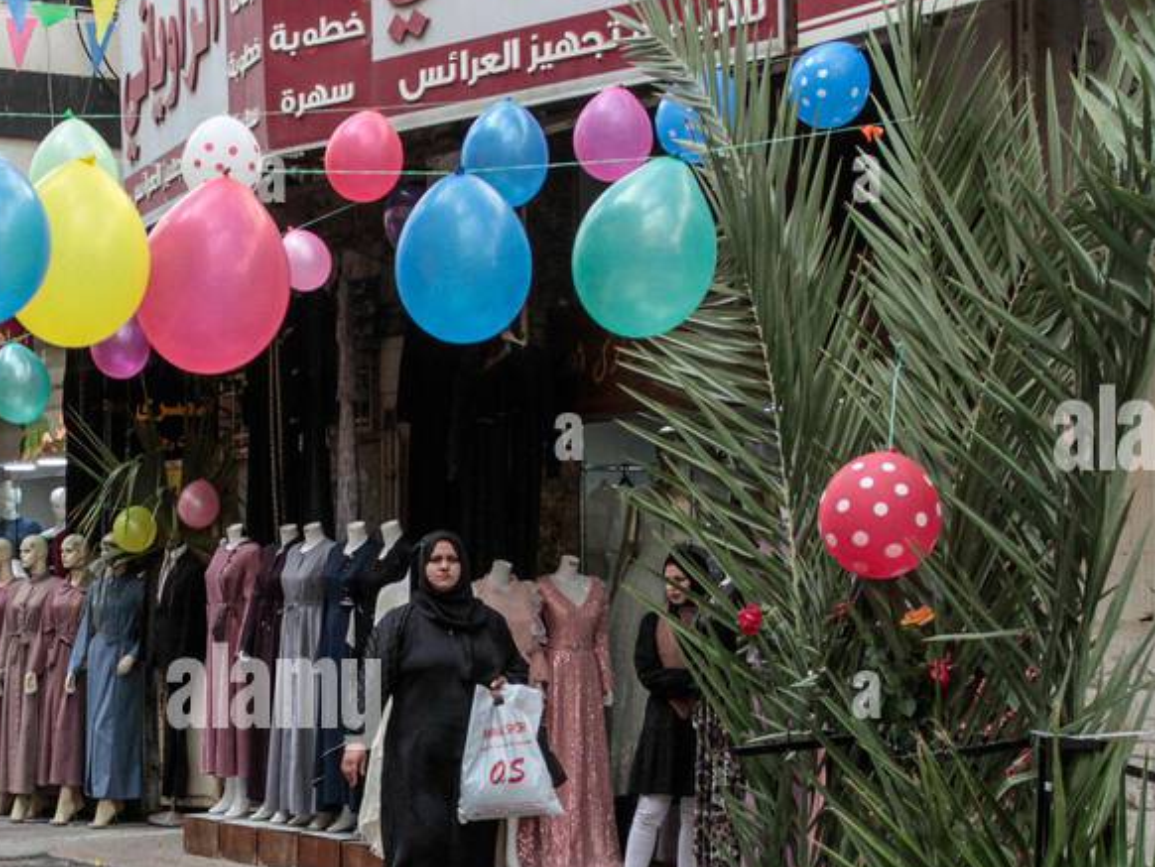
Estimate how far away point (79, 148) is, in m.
8.102
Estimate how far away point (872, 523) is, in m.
5.305
